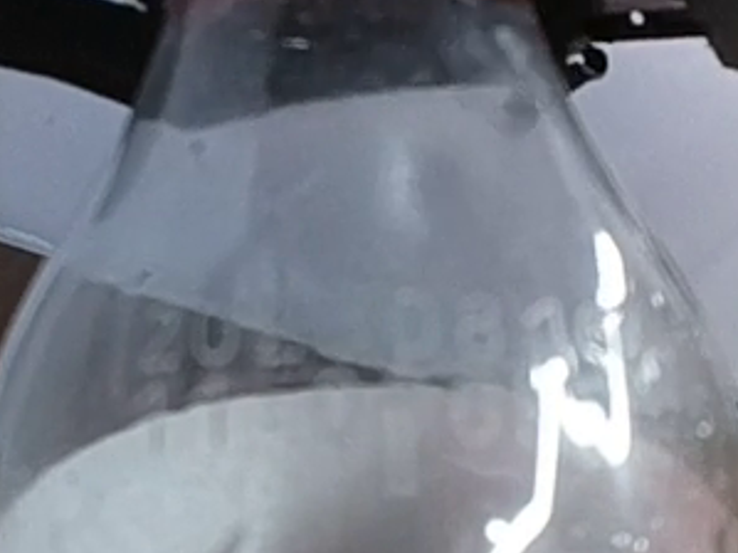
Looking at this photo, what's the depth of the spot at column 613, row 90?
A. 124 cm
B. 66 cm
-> B
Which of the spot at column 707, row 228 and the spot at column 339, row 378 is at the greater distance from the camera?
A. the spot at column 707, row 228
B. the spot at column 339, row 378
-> A
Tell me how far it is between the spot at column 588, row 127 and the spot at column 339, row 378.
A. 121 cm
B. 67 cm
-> B
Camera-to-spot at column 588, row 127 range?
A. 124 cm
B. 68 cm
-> B
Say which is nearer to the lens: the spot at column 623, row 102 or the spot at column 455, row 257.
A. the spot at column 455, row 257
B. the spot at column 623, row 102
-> A
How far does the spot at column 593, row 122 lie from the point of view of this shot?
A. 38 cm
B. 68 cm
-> B
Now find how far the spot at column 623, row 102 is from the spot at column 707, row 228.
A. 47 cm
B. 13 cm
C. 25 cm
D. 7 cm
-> B
